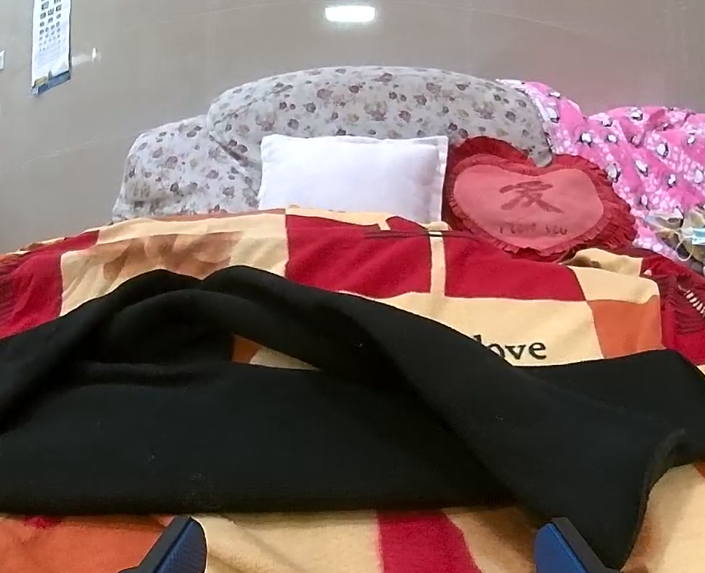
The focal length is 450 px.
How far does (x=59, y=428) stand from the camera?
8.03 inches

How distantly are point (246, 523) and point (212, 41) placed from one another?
1472mm

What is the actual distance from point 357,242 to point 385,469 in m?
0.243

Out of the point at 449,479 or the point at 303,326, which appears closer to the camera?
the point at 449,479

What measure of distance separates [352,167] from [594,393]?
2.536 ft

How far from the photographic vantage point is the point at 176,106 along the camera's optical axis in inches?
51.21

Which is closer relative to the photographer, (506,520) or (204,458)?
(506,520)

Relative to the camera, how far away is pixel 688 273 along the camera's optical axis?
55.9 centimetres

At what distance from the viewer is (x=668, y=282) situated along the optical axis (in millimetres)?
541

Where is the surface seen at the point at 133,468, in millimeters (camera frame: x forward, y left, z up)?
(176, 101, -78)

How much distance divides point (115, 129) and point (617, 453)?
5.252ft

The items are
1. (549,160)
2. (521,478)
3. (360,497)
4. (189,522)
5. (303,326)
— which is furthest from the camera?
(549,160)

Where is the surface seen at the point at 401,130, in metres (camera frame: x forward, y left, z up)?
(1.024, -0.111, 0.377)

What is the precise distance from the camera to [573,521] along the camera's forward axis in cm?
12.8

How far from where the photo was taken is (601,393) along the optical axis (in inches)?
9.09

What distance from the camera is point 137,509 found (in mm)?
159

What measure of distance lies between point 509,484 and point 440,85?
1077mm

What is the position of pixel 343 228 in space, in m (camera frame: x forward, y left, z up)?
(0.419, 0.008, 0.055)

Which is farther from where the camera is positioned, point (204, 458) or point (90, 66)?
point (90, 66)

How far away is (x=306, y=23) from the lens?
4.054 ft

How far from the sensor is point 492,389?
177 mm

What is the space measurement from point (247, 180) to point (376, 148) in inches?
11.77

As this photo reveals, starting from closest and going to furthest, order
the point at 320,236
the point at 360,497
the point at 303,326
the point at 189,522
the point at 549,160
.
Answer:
1. the point at 189,522
2. the point at 360,497
3. the point at 303,326
4. the point at 320,236
5. the point at 549,160
